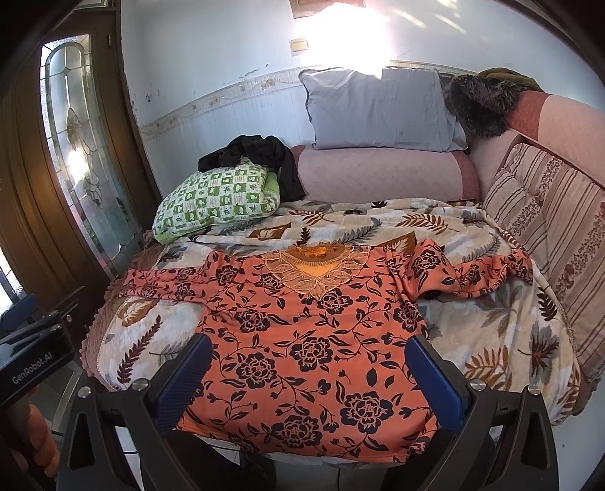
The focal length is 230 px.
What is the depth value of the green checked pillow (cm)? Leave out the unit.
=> 73.5
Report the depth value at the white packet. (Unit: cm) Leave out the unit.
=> Not in view.
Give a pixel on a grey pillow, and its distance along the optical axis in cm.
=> (378, 106), 71.2cm
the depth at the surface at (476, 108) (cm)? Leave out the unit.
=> 58.3
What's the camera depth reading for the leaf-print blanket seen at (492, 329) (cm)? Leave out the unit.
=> 34.8
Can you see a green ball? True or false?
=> False.
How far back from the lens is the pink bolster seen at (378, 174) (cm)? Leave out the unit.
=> 75.4
